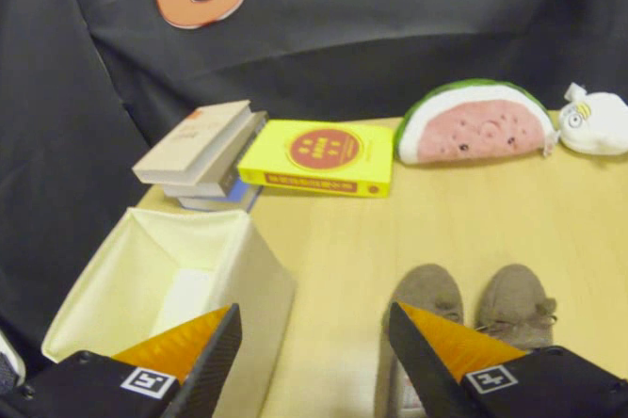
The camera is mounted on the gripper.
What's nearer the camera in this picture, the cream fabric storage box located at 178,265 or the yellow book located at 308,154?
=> cream fabric storage box
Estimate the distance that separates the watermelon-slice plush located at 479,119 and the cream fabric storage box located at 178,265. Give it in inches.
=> 21.9
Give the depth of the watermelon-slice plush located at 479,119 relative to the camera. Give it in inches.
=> 18.1
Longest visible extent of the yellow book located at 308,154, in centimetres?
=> 26.1
